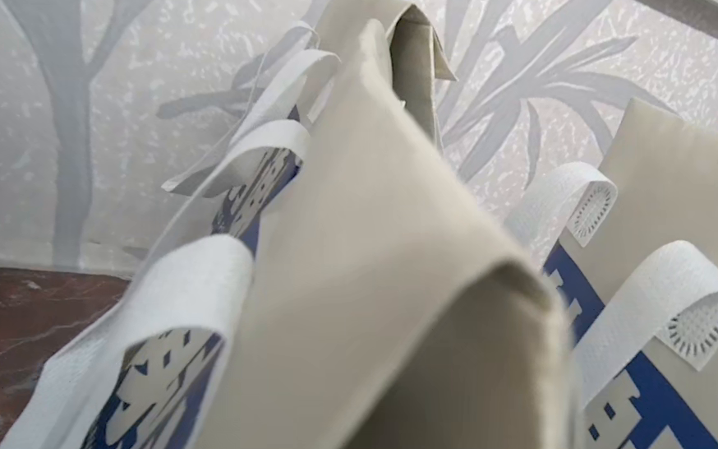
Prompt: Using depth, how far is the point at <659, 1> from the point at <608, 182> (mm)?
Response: 459 mm

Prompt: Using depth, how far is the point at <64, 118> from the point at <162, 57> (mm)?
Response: 87 mm

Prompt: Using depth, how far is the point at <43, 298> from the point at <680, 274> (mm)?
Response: 438 mm

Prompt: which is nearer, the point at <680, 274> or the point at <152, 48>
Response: the point at <680, 274>

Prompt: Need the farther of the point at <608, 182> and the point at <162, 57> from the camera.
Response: the point at <162, 57>

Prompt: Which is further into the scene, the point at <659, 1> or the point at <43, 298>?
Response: the point at <659, 1>

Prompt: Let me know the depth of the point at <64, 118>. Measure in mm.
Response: 485 mm

